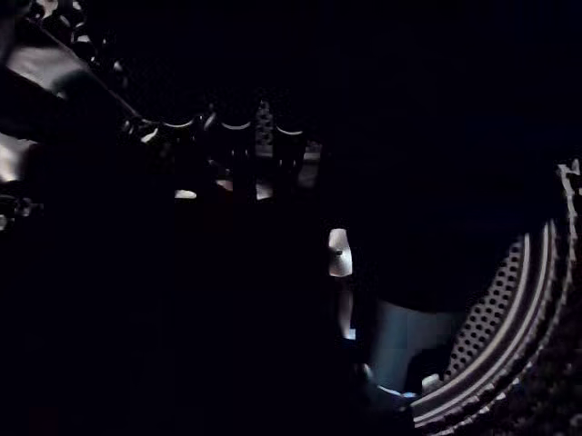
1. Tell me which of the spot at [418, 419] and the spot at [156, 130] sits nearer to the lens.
Of the two, the spot at [418, 419] and the spot at [156, 130], the one nearest the camera is the spot at [156, 130].
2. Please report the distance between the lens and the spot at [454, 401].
The spot at [454, 401] is at a depth of 39.0 centimeters.
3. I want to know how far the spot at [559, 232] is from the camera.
The camera is separated from the spot at [559, 232] by 34.7 centimeters.
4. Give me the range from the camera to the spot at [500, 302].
The spot at [500, 302] appears at a camera distance of 37.0 centimeters.
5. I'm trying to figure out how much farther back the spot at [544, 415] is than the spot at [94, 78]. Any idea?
The spot at [544, 415] is farther from the camera than the spot at [94, 78] by 15.7 centimeters.
